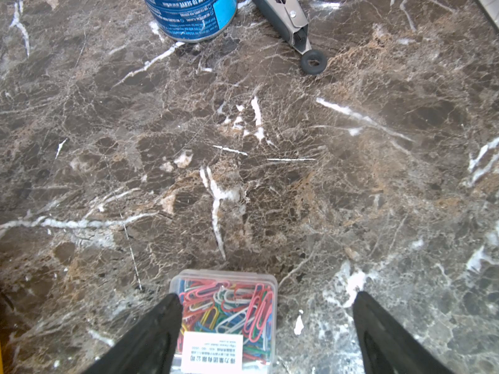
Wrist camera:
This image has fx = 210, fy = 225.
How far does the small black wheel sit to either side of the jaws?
Around 39 millimeters right.
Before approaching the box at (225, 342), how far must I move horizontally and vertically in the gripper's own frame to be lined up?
Shift 25 millimeters left and 44 millimeters down.
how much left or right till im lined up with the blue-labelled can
About 67 millimeters left, I think.
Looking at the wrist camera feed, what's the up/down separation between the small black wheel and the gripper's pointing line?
97 millimeters up in the wrist view.
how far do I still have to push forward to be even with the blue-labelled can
159 millimeters or so.
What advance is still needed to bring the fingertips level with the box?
9 millimeters along the approach axis.
